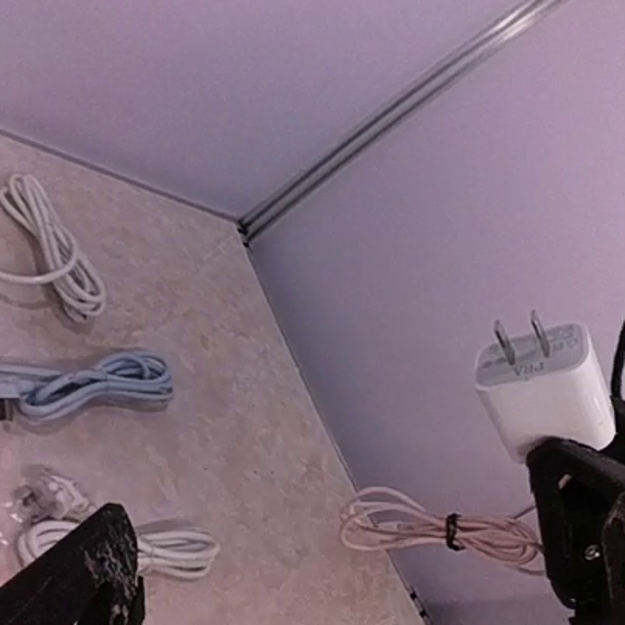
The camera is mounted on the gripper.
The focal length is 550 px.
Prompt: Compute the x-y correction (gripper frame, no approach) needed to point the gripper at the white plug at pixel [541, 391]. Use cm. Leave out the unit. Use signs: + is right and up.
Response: (5.7, -2.5)

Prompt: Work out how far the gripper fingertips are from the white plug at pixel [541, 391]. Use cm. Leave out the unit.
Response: 9.5

